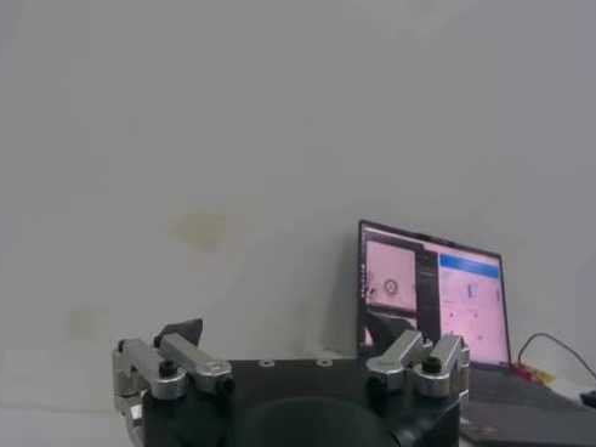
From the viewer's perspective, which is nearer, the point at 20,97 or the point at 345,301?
the point at 20,97

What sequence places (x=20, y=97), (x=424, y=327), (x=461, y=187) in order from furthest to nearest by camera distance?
(x=461, y=187), (x=424, y=327), (x=20, y=97)

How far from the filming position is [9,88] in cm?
56.2

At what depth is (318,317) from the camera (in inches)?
29.92

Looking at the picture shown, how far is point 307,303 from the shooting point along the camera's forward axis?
753mm

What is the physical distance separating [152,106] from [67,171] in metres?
0.17

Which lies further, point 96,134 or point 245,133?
point 245,133

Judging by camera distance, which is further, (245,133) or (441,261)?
(441,261)

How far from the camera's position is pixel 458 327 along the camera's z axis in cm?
77.6

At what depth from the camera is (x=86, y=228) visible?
1.981 feet

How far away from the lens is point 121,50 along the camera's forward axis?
2.023 feet

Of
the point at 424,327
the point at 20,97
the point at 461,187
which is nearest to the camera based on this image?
the point at 20,97

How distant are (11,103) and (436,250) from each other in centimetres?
78.0

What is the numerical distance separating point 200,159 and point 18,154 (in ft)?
0.90

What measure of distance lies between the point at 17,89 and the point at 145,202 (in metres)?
0.25

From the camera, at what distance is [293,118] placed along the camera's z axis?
2.388 feet

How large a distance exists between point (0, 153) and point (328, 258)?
1.853ft

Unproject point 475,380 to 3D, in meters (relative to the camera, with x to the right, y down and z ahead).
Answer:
(0.298, 0.265, 0.690)

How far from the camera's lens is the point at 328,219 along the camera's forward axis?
0.76 m

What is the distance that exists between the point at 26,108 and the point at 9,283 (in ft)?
0.87

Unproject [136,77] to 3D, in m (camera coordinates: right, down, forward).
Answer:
(-0.259, -0.235, 0.626)

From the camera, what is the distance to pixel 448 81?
849 millimetres

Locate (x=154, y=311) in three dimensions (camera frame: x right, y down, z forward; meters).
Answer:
(-0.239, 0.147, 0.647)
